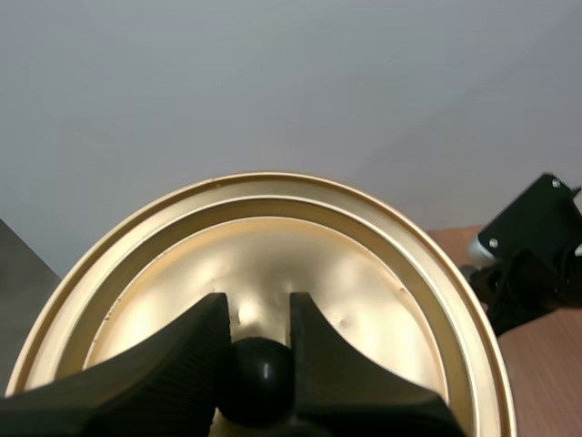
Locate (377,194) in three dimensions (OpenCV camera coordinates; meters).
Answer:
(0.121, -0.035, 0.532)

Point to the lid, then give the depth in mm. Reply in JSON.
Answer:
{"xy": [382, 273], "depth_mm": 148}

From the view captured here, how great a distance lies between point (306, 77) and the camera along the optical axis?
401 mm

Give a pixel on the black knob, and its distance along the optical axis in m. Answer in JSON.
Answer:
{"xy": [262, 369], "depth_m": 0.112}

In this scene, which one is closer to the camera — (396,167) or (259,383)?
(259,383)

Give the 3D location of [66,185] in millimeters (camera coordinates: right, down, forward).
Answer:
(-324, -46, 493)

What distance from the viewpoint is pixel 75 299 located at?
13.4 centimetres

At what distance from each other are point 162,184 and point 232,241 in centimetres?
38.5

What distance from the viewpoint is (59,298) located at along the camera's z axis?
13.2 cm

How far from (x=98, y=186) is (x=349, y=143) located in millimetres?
355

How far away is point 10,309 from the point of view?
1327 mm

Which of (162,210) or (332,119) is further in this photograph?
(332,119)

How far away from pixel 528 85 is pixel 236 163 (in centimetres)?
37.4

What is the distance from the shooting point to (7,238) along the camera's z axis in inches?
63.56

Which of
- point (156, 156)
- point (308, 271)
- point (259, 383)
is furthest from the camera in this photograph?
point (156, 156)

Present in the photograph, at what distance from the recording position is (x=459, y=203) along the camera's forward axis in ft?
1.816

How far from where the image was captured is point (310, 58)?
0.387m

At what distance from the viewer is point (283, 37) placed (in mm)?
370

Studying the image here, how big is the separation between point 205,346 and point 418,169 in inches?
18.13
